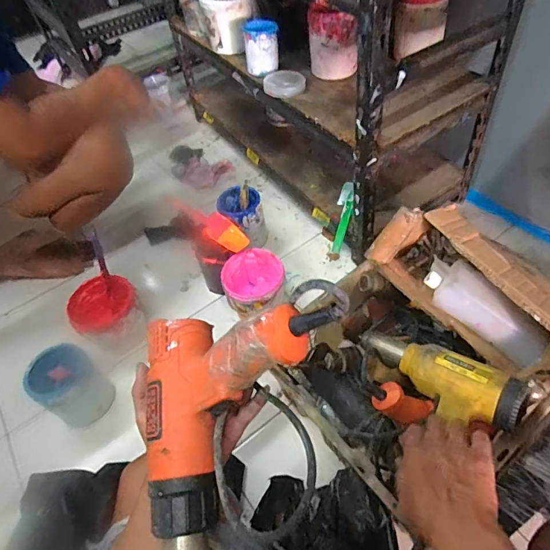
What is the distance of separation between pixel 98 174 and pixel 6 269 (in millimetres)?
380

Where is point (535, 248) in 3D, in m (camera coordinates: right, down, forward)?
(0.601, -0.062, 0.930)

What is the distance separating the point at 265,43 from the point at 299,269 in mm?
492

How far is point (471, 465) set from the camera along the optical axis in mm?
395

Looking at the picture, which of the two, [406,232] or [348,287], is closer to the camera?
[406,232]

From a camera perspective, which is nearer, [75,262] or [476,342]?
[476,342]

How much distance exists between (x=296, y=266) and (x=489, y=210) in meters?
0.487

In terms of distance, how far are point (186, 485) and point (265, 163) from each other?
0.909 m

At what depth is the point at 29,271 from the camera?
1013 mm

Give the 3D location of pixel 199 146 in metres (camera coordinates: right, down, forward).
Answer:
(-0.228, -0.390, 1.254)

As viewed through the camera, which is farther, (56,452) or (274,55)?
(274,55)

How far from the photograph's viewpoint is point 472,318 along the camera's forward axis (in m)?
0.660

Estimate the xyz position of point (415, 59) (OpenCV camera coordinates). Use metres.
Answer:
(0.219, -0.337, 0.623)

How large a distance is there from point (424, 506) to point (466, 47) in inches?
26.62

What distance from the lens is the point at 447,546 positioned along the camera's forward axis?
0.356 metres

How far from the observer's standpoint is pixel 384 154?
735 mm

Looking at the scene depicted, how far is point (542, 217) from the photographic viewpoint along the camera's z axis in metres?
0.913

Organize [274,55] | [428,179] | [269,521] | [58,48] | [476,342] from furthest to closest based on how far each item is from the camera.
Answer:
[58,48]
[428,179]
[274,55]
[476,342]
[269,521]

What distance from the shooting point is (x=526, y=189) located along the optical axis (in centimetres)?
91.7

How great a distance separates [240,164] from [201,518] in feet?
3.276

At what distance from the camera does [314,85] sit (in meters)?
0.854

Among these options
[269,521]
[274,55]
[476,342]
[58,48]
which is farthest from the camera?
[58,48]

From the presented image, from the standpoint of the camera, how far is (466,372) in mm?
555
